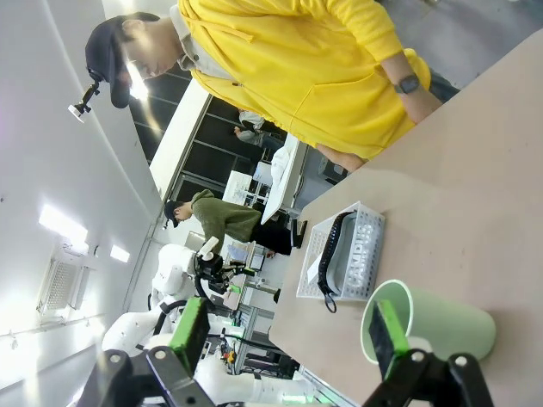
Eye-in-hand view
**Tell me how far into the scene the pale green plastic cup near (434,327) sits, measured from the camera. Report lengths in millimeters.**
246

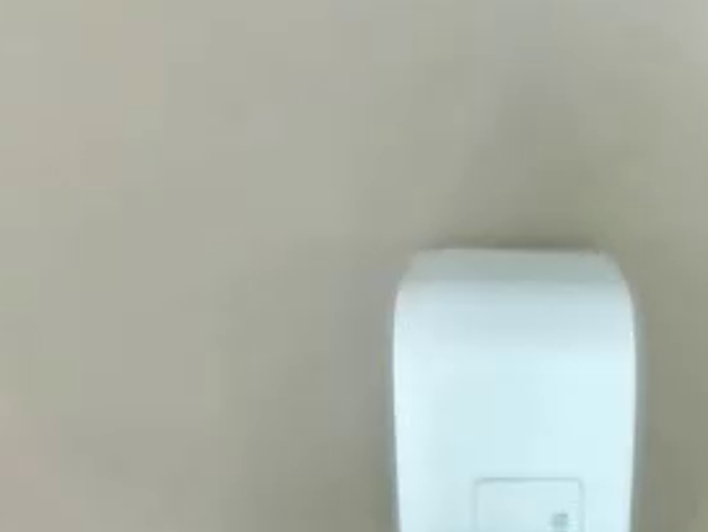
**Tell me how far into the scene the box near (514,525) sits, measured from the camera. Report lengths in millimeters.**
179

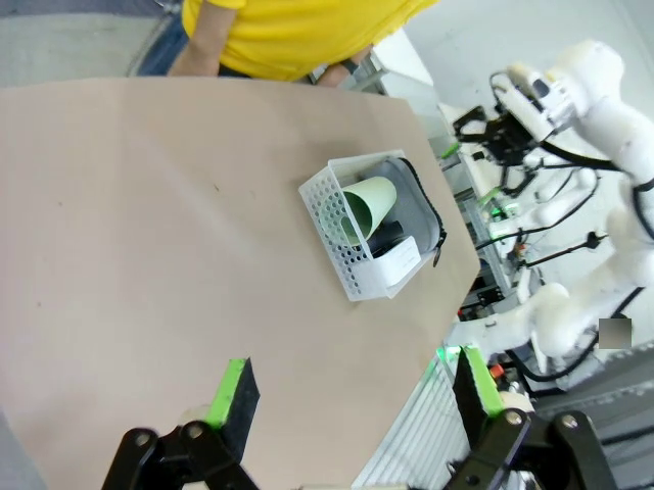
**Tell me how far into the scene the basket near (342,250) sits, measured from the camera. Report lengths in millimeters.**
538

